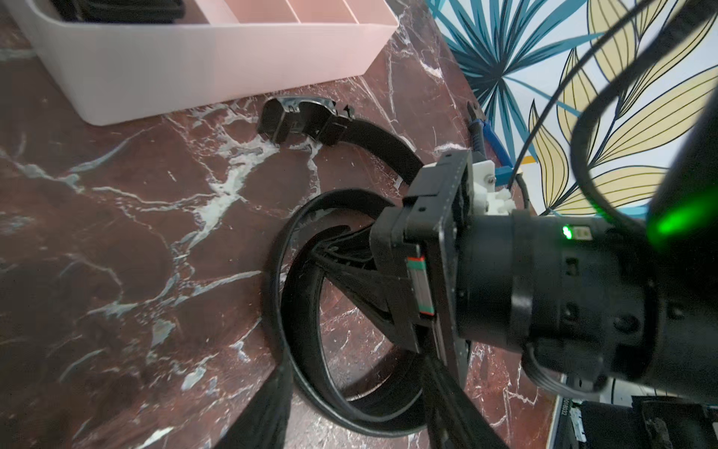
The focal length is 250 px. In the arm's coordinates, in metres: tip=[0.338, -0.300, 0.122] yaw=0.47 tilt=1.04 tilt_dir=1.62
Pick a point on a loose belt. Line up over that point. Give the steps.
Loose belt: pixel (297, 311)
Going straight down, the gripper lands at: (271, 357)
Gap right in the picture ≈ 0.008 m
Gap up in the picture ≈ 0.027 m
Picture right, in the arm's axes = (cos(yaw), sin(yaw)) = (cos(0.47), sin(0.47)) = (0.892, 0.453)
Picture up, in the arm's axes = (-sin(yaw), cos(yaw)) = (-0.453, 0.892)
Move = gap right * picture right + gap up * picture up = 0.008 * (0.892, 0.453) + 0.027 * (-0.453, 0.892) = (-0.005, 0.028) m
Target = tip + move = (0.338, -0.300) + (-0.005, 0.028) = (0.333, -0.272) m
Length of the move = sqrt((-0.005)^2 + 0.028^2) = 0.028 m
Lined up before moving (within 0.02 m)? 0.028 >= 0.02, so no
